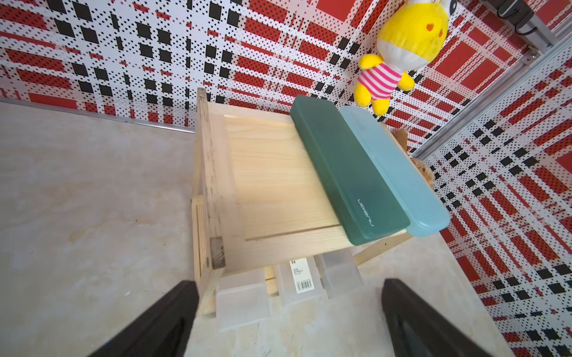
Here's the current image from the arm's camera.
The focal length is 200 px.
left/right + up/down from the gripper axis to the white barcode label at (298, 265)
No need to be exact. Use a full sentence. To center the white barcode label at (298, 265) on the tool axis, the gripper moves 2 cm right and 19 cm down.
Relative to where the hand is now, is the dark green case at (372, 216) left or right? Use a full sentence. In the photo, the dark green case is found to the right of the gripper.
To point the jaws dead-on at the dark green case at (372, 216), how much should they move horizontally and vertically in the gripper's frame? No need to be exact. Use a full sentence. To line the gripper up with the dark green case at (372, 216) in its own frame, it should move 8 cm right and 4 cm down.
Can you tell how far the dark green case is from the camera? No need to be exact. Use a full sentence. As far as I can tell, the dark green case is 20 cm from the camera.
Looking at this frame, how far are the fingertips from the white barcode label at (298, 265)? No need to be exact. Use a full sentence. Right now, the white barcode label at (298, 265) is 26 cm from the gripper tips.
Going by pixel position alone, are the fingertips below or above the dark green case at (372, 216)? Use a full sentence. The fingertips appear below the dark green case at (372, 216) in the image.
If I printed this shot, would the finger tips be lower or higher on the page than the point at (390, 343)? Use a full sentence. In the shot, the finger tips appear higher than the point at (390, 343).
